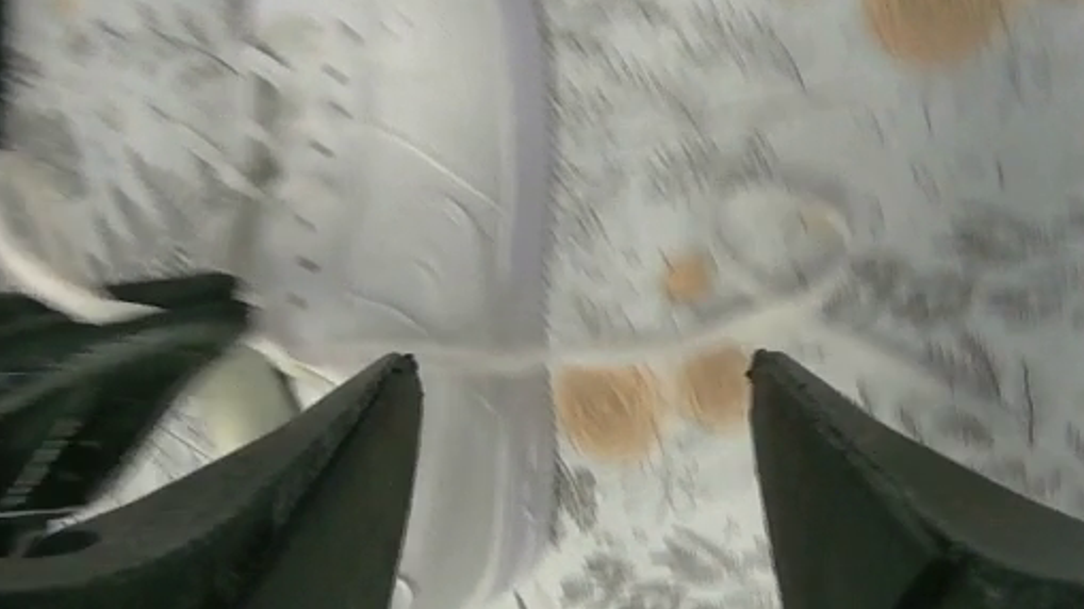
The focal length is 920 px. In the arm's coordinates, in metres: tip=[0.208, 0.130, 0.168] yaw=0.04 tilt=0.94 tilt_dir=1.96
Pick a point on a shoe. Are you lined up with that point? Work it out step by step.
Shoe: at (395, 239)
Spot straight below the gripper: (806, 311)
Error right in the image ≈ -0.105 m
Error up in the image ≈ 0.023 m
Image right, in the arm's axes = (cos(yaw), sin(yaw)) = (cos(0.04), sin(0.04)) = (0.999, 0.040)
Image up, in the arm's axes = (-sin(yaw), cos(yaw)) = (-0.040, 0.999)
Move = error right · image right + error up · image up = -0.105 · (0.999, 0.040) + 0.023 · (-0.040, 0.999) = (-0.106, 0.019) m
Goal = tip + move = (0.208, 0.130) + (-0.106, 0.019) = (0.102, 0.149) m
Distance to move = √((-0.106)² + 0.019²) = 0.108 m
Lined up (within 0.02 m)? 0.108 ≥ 0.02, so no
